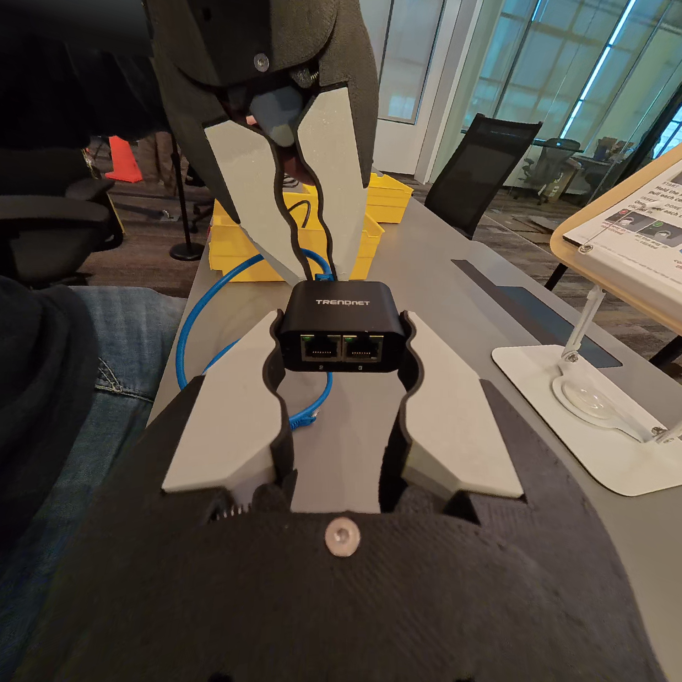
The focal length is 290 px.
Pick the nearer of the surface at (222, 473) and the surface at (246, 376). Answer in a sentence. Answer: That's the surface at (222, 473).
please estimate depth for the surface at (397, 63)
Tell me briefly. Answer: Somewhere near 163.7 inches.
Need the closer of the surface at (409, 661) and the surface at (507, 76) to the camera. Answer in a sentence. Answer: Pretty sure it's the surface at (409, 661).
